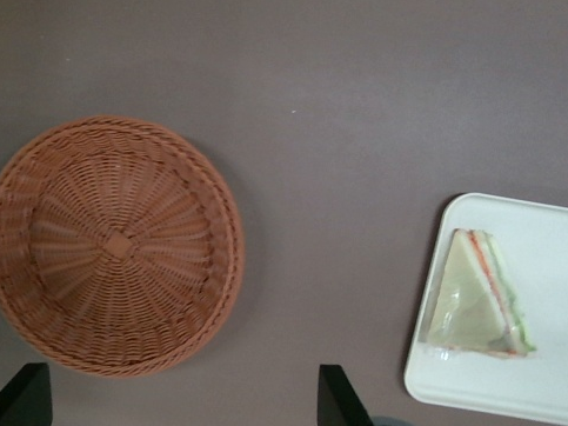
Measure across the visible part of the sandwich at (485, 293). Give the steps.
True size ≈ 13.7 cm
Edge pixels: (478, 352), (493, 241)
Size in the image = √((493 - 478)² + (352 - 241)²) = 112 px
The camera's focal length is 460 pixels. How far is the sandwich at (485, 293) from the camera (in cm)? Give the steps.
Distance = focal length × true size / size in the image = 460 × 13.7 / 112 = 56.3 cm
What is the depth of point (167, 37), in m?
0.518
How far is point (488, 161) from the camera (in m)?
0.525
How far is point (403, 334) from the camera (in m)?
0.557
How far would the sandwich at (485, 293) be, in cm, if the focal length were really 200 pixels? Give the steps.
Distance = focal length × true size / size in the image = 200 × 13.7 / 112 = 24.5 cm
